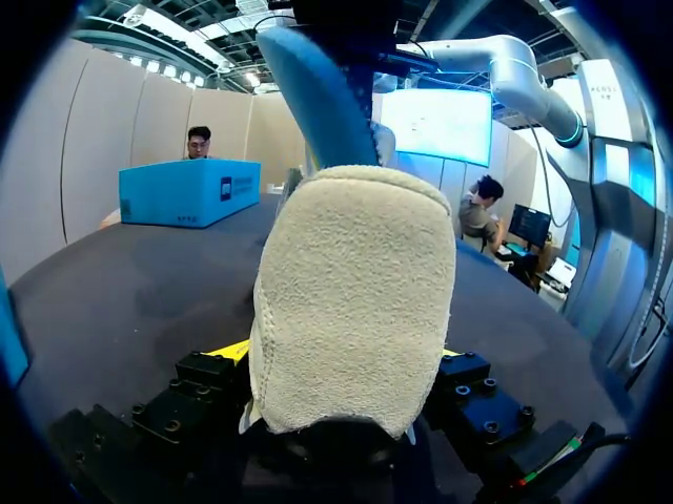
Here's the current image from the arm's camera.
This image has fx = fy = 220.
Distance, point (368, 315) to point (248, 281)?
(A) 20.6 cm
(B) 9.9 cm
(C) 89.3 cm
(D) 42.9 cm
A
Please determine how far apart point (455, 202) and point (280, 175) are.
(A) 89.1 cm
(B) 190.7 cm
(C) 41.6 cm
(D) 19.5 cm
B
When you look at this picture and think about how far things are from the camera, which would you say is nearer, point (455, 202) or point (229, 337)?
(A) point (455, 202)
(B) point (229, 337)
B
